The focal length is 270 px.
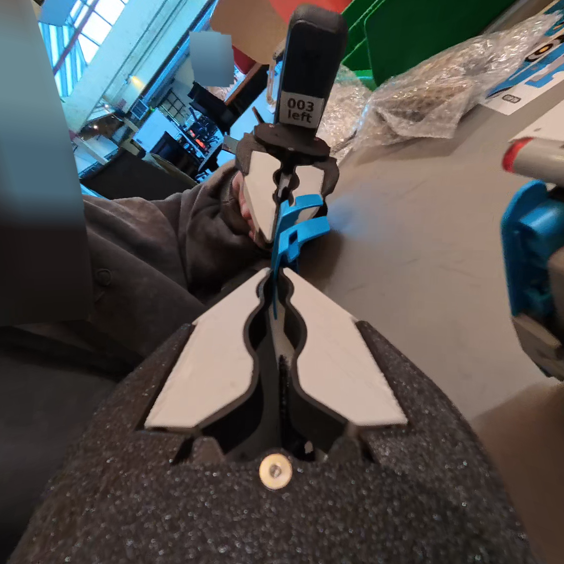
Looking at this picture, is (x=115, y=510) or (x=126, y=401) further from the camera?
(x=126, y=401)

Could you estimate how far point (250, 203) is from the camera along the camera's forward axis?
19.6 centimetres

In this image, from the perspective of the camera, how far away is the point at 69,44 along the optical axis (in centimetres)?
460.3

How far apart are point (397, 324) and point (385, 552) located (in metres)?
0.159

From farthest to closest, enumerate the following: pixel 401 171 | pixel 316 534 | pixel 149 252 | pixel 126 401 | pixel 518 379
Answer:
pixel 149 252, pixel 401 171, pixel 518 379, pixel 126 401, pixel 316 534

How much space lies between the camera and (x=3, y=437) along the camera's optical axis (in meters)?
0.181

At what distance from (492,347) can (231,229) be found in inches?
11.13

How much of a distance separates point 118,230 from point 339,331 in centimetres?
33.4

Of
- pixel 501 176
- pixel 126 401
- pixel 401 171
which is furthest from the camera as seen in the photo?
pixel 401 171

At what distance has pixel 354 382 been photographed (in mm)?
72

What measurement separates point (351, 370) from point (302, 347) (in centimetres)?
1.6

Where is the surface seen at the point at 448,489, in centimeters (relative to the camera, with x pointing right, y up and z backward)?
(3.2, -4.0, -5.1)

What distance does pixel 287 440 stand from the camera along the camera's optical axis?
0.180m

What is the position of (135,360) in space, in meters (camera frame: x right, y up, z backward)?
(-0.155, -0.083, -0.283)

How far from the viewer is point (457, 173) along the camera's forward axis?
0.233 metres

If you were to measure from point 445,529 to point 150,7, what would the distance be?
22.262ft

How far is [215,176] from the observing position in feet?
1.147

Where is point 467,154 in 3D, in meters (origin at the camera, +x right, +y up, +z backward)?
(0.156, 0.107, -0.238)

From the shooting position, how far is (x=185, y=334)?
0.089 m

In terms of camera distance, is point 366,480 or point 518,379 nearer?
point 366,480

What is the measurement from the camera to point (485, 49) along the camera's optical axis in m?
0.247

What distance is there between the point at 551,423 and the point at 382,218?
193 mm

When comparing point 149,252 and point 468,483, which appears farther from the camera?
point 149,252
